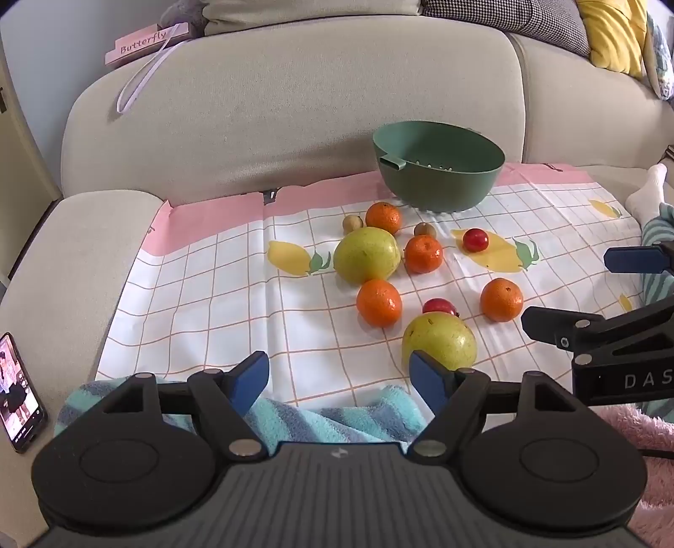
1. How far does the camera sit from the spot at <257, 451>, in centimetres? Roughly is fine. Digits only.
6
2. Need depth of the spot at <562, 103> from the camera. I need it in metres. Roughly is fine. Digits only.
0.49
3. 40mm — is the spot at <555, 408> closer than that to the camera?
No.
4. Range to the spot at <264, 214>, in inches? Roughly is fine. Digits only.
17
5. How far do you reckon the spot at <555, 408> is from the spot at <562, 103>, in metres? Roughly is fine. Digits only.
0.76
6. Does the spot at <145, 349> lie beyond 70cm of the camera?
No.
